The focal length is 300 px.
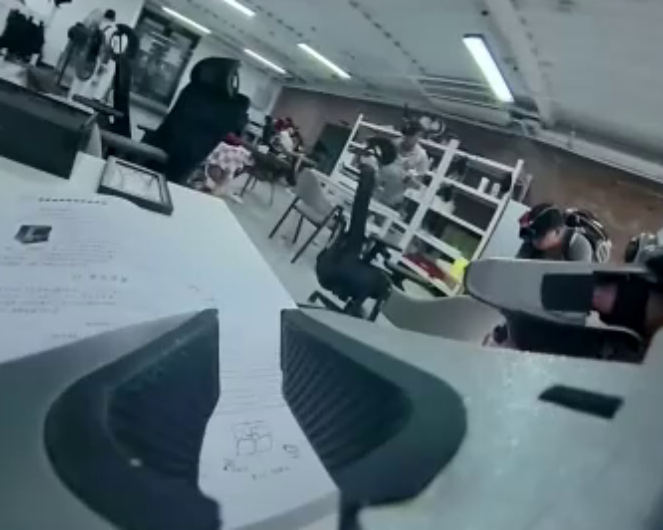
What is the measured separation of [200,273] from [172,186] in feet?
0.893

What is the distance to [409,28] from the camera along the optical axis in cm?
292.4

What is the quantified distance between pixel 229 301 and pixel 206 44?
5.009 metres

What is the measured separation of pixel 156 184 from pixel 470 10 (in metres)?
3.249

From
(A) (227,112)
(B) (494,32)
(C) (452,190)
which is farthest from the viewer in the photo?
(C) (452,190)

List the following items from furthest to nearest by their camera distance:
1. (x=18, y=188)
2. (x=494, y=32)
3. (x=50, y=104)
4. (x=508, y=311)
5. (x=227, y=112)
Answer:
(x=494, y=32), (x=227, y=112), (x=50, y=104), (x=18, y=188), (x=508, y=311)

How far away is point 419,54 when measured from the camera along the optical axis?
3498 mm

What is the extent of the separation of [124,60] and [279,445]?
4.844 ft

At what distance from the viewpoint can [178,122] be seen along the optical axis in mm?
994

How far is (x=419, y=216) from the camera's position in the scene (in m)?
4.217

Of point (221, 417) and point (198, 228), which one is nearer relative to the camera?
point (221, 417)

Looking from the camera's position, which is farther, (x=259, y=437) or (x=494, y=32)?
(x=494, y=32)

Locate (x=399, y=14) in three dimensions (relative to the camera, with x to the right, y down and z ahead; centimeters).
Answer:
(95.1, -269.2, 269.4)

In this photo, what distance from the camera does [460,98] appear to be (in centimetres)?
393.7

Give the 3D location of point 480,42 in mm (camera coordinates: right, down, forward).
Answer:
(1461, -1805, 2176)

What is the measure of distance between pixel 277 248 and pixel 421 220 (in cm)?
234.3

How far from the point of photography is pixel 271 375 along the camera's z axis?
256 millimetres

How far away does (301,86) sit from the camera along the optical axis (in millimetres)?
4597

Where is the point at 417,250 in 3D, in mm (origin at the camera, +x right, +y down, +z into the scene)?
(1166, -175, 4275)

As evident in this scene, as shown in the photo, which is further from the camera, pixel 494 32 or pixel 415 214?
pixel 415 214

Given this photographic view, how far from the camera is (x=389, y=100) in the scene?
456.2cm

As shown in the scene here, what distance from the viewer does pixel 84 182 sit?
304 mm

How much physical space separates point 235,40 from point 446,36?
124.04 inches
